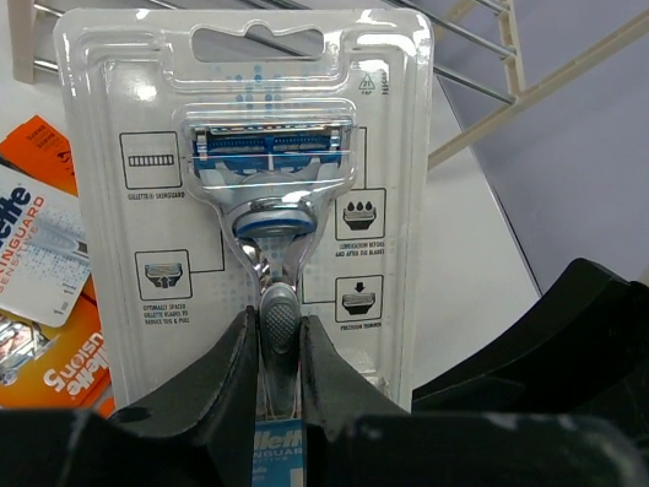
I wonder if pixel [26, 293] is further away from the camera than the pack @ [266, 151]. yes
